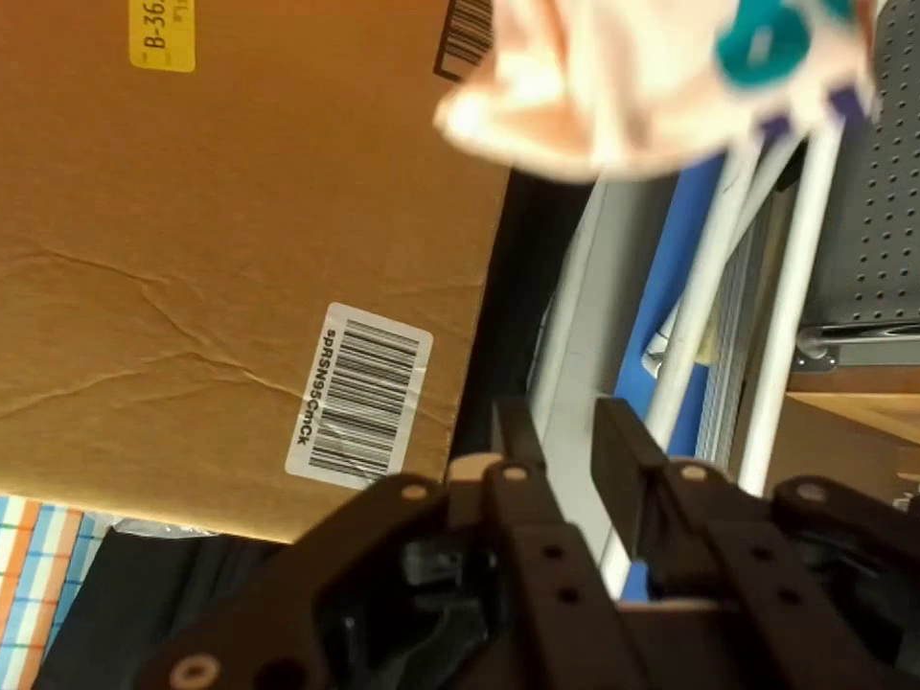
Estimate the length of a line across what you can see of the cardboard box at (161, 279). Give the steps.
Physical size: about 18.3 cm
Endpoints: (161, 71), (161, 519)
Apparent size = 519 - 71 = 448 px
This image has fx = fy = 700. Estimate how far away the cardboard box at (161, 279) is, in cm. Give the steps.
Distance = focal length * physical size / apparent size = 700 * 18.3 / 448 = 28.6 cm
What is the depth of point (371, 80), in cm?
32.3
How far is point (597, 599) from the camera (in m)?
0.088
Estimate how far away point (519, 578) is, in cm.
9.2
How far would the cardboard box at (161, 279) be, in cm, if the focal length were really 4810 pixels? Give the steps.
Distance = focal length * physical size / apparent size = 4810 * 18.3 / 448 = 196.5 cm
